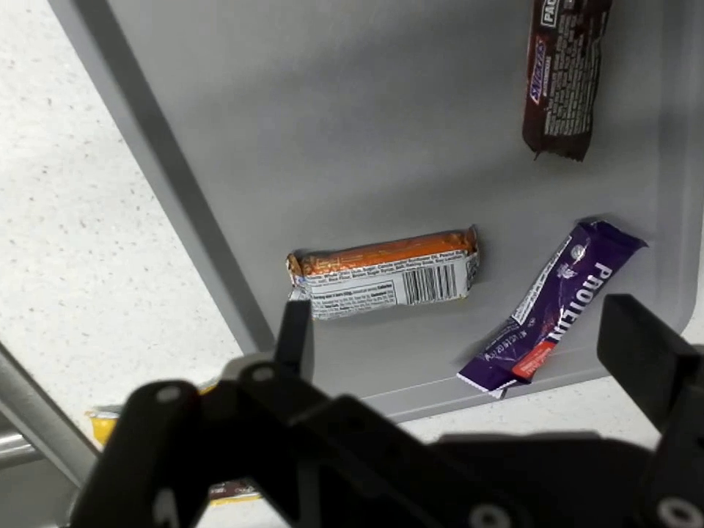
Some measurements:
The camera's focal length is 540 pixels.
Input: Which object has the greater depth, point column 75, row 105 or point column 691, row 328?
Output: Point column 691, row 328.
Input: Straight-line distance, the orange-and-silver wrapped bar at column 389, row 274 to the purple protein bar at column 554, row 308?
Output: Straight line: 0.113 m.
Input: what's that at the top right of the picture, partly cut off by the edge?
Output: a snickers bar
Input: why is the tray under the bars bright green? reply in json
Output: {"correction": "the tray isn't bright green, it's gray"}
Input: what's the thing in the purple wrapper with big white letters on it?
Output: it's a protein bar.
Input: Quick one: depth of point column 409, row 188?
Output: Looks like 0.321 m.
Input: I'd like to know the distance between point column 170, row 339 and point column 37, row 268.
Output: They're about 0.097 m apart.
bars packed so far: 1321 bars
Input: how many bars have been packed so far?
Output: 1321 bars have been packed so far.
